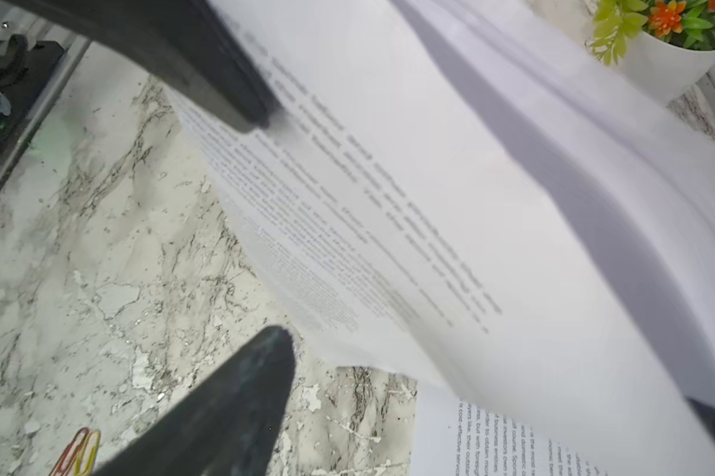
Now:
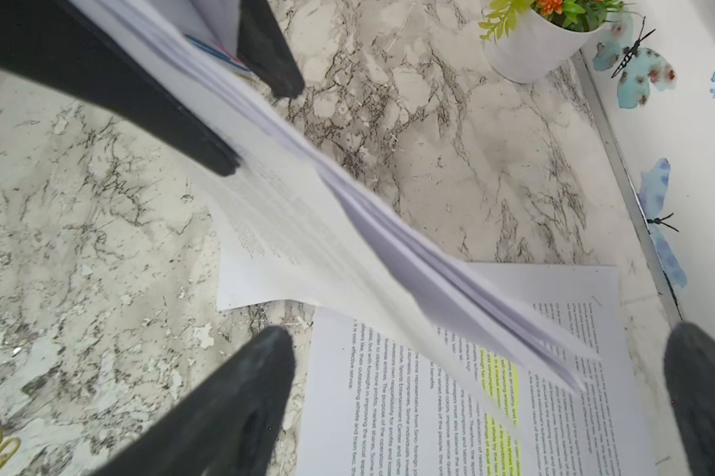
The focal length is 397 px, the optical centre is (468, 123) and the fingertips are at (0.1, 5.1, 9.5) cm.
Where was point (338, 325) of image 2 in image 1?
[443, 401]
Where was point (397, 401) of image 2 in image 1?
out of view
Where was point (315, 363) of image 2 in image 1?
[419, 442]
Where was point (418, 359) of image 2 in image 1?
[534, 448]
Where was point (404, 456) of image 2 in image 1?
out of view
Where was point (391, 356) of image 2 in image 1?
[503, 443]
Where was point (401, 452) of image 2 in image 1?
out of view
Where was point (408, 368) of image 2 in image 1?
[523, 460]
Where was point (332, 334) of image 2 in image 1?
[437, 409]
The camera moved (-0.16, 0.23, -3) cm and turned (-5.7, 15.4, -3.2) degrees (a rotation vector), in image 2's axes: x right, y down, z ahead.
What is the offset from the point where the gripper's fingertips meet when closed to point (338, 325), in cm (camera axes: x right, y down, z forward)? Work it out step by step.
Same point in image 1: (443, 401)
Lens distortion: small, but non-square pixels can throw off triangulation
Depth ≈ 31.4 cm
Right of the camera ≈ -10.4 cm
Down from the camera ≈ 14.9 cm
Offset = (right, down, depth) - fingertips = (-10.4, 14.9, 31.4) - (0.1, 5.1, 9.5) = (-10.5, 9.8, 21.9) cm
Is that point where the fingertips would close? no
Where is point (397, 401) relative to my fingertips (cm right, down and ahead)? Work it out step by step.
Same point in image 1: out of view, so can't triangulate
Depth ≈ 30.4 cm
Right of the camera ≈ -5.5 cm
Down from the camera ≈ 19.9 cm
Offset = (right, down, depth) - fingertips = (-5.5, 19.9, 30.4) - (0.1, 5.1, 9.5) = (-5.6, 14.8, 20.9) cm
Is that point where the fingertips would close? no
